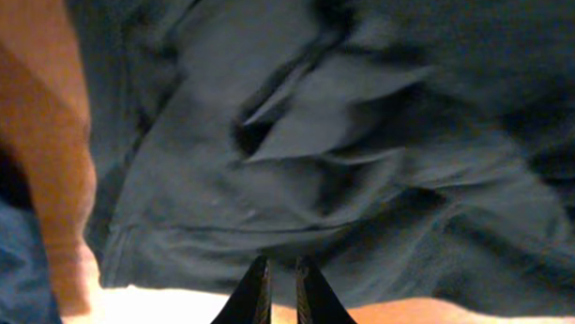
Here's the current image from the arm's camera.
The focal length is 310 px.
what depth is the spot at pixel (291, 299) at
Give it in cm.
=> 18.4cm
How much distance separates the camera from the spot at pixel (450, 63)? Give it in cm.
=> 13.2cm
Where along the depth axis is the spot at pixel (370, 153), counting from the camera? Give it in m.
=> 0.145m
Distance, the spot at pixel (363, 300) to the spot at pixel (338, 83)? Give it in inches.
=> 5.1in
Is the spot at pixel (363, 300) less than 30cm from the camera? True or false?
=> true
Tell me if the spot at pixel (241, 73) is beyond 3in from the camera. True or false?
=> true
